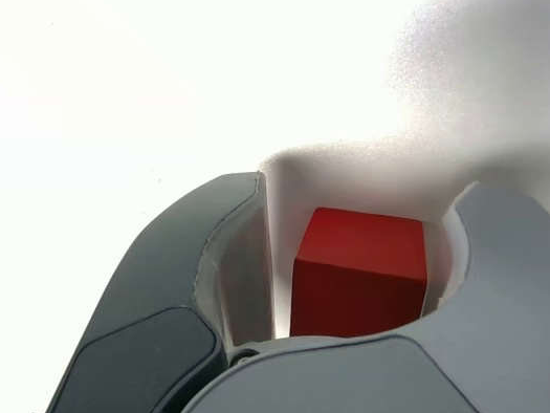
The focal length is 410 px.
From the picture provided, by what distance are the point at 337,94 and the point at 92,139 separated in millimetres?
109

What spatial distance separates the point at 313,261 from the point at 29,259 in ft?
0.589

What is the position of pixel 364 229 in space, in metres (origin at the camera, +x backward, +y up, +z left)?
(-0.146, -0.008, -0.031)

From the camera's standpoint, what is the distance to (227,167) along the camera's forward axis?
0.167 metres

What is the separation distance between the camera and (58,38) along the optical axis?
0.535 ft

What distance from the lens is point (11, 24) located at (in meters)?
0.166

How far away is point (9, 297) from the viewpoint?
9.56 inches

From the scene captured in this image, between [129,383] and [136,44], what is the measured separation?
13.3 cm

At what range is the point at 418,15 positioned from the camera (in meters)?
0.128

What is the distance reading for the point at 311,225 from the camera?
5.74 inches

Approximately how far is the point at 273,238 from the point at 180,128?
0.196 ft

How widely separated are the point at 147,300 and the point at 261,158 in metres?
0.094

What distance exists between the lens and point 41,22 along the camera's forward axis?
16.2 cm

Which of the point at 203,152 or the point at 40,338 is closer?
the point at 203,152

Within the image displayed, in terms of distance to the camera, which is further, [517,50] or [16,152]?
[16,152]

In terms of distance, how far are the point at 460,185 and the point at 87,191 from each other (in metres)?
0.161

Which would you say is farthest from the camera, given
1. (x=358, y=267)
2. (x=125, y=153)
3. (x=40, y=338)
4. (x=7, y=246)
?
(x=40, y=338)

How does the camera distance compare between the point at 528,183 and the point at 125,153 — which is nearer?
the point at 528,183

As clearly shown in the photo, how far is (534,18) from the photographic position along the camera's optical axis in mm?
121

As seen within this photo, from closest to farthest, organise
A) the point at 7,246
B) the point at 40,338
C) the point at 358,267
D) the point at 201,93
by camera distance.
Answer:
the point at 358,267 < the point at 201,93 < the point at 7,246 < the point at 40,338

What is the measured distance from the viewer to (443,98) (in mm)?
136

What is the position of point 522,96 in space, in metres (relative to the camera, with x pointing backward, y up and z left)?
(-0.130, 0.034, -0.077)

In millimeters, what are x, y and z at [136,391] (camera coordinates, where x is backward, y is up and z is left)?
(-61, -29, 21)
